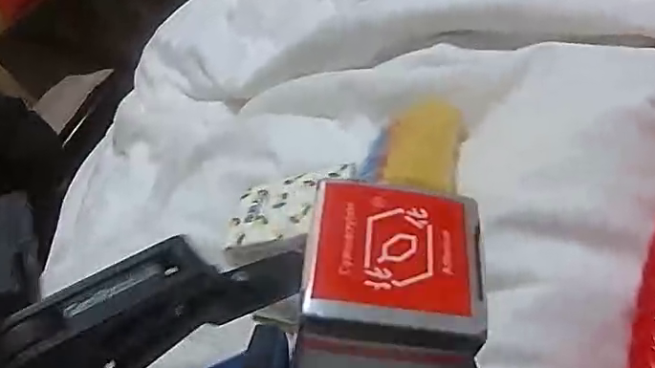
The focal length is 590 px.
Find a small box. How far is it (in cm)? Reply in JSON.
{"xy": [392, 297], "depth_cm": 8.4}
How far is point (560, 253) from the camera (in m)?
0.227
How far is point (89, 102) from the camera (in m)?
1.444
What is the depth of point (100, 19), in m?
2.194
